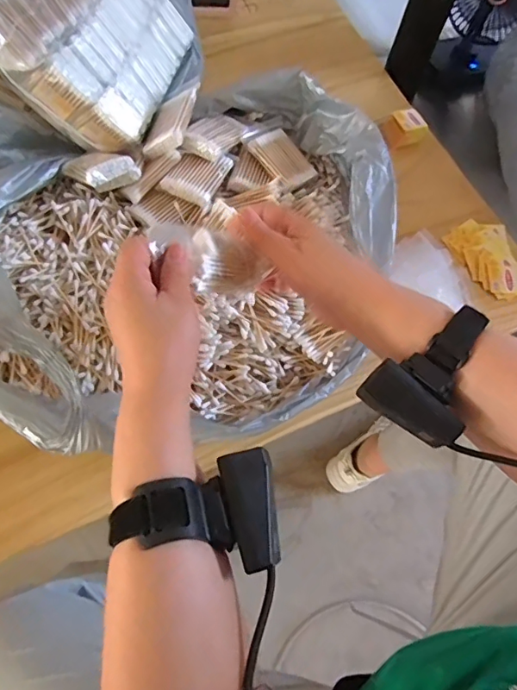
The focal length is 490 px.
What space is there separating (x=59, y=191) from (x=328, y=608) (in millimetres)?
831

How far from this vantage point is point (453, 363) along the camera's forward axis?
13.44 inches

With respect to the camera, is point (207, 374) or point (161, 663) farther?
point (207, 374)

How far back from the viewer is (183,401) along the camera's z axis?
0.316 metres

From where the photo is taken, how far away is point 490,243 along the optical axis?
668mm

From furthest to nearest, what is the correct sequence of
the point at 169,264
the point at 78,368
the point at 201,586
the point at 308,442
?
the point at 308,442 → the point at 78,368 → the point at 169,264 → the point at 201,586

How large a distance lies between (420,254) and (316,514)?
59.1 centimetres

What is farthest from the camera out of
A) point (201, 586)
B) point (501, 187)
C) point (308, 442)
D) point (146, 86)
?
point (308, 442)

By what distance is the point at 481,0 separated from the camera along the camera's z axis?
77.9cm

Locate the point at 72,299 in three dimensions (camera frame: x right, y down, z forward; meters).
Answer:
(-0.192, -0.047, 0.510)

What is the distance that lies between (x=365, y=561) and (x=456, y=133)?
2.836ft

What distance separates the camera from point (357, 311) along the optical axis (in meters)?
0.374

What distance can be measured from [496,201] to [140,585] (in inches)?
30.95

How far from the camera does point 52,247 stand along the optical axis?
527 mm

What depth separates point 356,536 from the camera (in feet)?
3.231

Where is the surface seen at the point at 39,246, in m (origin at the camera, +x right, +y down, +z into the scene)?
(-0.233, -0.105, 0.524)

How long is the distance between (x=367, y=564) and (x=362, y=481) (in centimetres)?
16.2

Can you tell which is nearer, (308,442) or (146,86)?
(146,86)

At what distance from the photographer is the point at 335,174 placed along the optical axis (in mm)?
581

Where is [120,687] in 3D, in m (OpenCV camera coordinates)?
(-0.069, 0.170, 0.244)

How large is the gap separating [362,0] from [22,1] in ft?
2.366

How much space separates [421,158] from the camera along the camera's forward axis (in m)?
0.710
